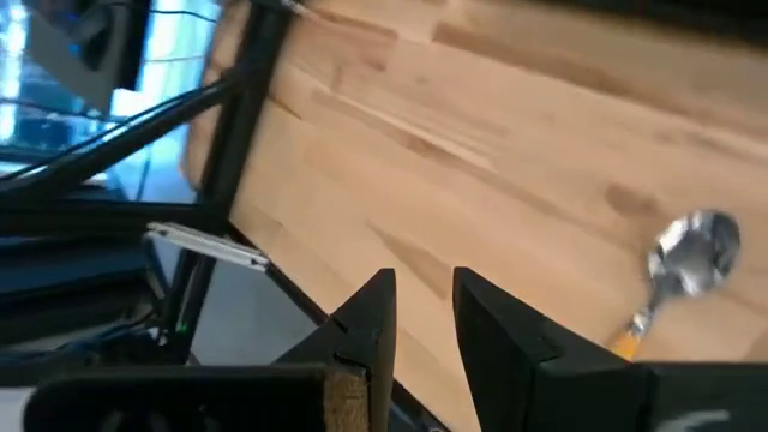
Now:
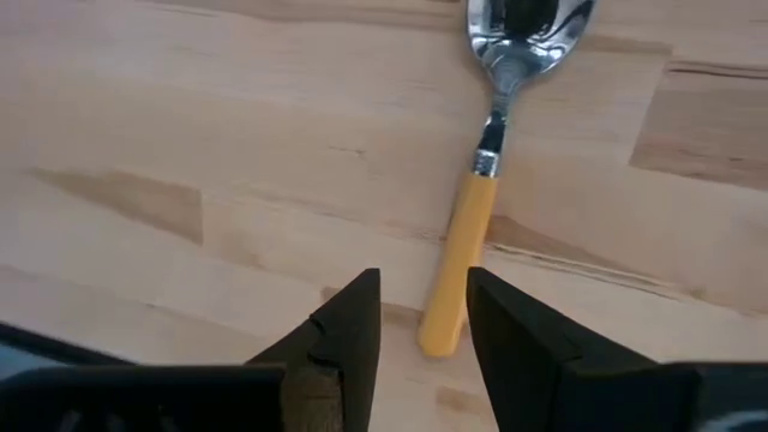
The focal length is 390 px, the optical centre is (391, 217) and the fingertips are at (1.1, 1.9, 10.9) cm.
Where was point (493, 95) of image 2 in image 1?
[653, 295]
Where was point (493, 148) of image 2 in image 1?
[643, 324]
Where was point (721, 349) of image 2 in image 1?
out of view
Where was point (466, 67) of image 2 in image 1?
[640, 275]
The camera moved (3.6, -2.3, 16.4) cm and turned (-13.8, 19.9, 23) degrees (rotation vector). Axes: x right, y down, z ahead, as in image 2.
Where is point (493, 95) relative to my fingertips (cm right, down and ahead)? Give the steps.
Same point in image 1: (653, 295)
Lens distortion: small
With the camera's turn undone = (653, 295) rotated by (13.8, -19.9, -23) degrees = (483, 129)
Parallax in y = 129 − 95 = 34 px
Pixels from centre = 129 − 217 = -88 px
Depth = (focal length × move down − pixels from centre × move ahead) / parallax = (390 × (-2.3) − (-88) × 16.4) / 34 = (-897 − (-1443.2)) / 34 = 546.2 / 34 = 16.1 cm
Right of the camera = (x − centre x) × depth / focal length = (493 − 391) × 16.1 / 390 = 4.2 cm
Down from the camera = (y − centre y) × depth / focal length = (95 − 217) × 16.1 / 390 = -5.0 cm
Offset = (right, down, depth) − fingertips = (4.2, -5.0, 16.1) − (1.1, 1.9, 10.9) = (3.1, -6.9, 5.2) cm
Is that point where the fingertips would close? no
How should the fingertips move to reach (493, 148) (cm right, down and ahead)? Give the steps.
Same point in image 1: (643, 324)
Lens distortion: small, but the point shifts too little to triangulate reliably
Depth ≈ 16.3 cm
Right of the camera = (x − centre x) × depth / focal length = (493 − 391) × 16.3 / 390 = 4.3 cm
Down from the camera = (y − centre y) × depth / focal length = (148 − 217) × 16.3 / 390 = -2.9 cm
Offset = (right, down, depth) − fingertips = (4.3, -2.9, 16.3) − (1.1, 1.9, 10.9) = (3.2, -4.8, 5.4) cm
Is that point where the fingertips would close? no
